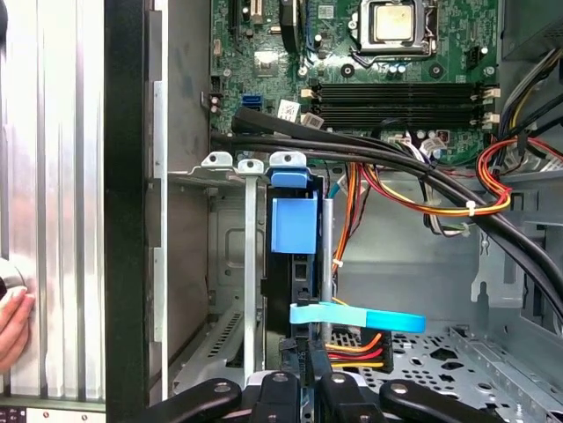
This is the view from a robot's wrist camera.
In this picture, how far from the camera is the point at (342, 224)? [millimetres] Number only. 319
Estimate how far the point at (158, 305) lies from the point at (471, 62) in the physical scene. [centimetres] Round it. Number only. 30
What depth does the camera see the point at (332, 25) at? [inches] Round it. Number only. 12
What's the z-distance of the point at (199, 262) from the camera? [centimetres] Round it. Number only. 29
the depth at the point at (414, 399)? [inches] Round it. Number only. 4
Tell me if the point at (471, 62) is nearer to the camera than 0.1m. nope
